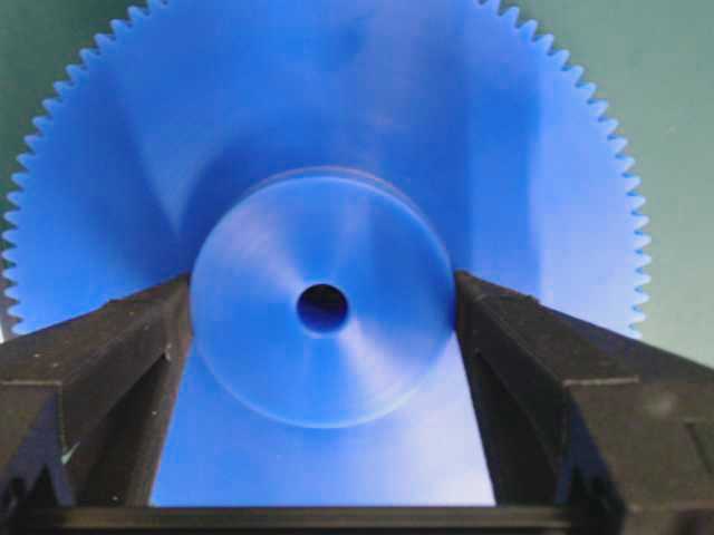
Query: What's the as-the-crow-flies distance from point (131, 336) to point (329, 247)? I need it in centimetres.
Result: My estimate is 4.9 cm.
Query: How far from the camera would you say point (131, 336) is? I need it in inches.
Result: Roughly 4.8 in.
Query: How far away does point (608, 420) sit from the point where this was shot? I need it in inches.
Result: 3.6 in.
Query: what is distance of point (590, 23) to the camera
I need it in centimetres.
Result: Around 16.4 cm.
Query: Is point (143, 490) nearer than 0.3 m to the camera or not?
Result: Yes.
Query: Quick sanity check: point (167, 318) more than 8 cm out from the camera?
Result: Yes.
